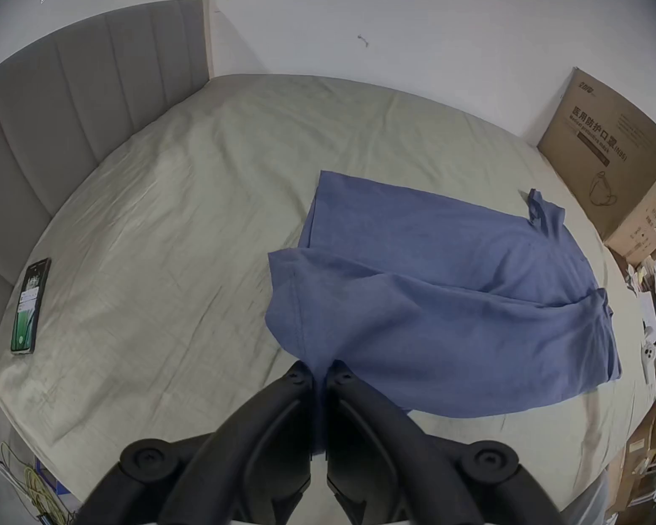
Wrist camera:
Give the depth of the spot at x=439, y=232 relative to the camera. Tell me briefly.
About 12.3 inches from the camera.
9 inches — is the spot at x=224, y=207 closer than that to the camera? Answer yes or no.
no
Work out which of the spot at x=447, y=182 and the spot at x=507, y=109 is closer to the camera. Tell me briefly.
Closer: the spot at x=447, y=182
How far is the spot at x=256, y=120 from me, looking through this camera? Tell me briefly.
Somewhere near 17.5 inches.
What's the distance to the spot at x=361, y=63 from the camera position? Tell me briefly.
Maybe 27.1 inches.
